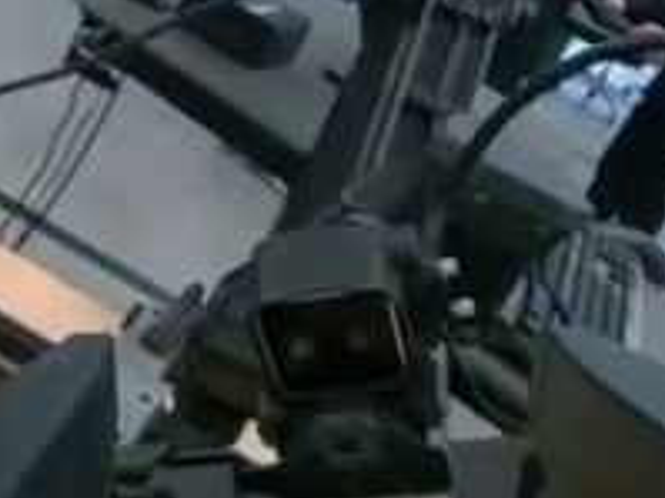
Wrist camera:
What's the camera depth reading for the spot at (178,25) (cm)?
109.6 cm
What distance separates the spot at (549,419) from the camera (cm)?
10.7 cm
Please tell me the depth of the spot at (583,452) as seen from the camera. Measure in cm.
9.9 cm
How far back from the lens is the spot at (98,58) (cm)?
110.8 cm
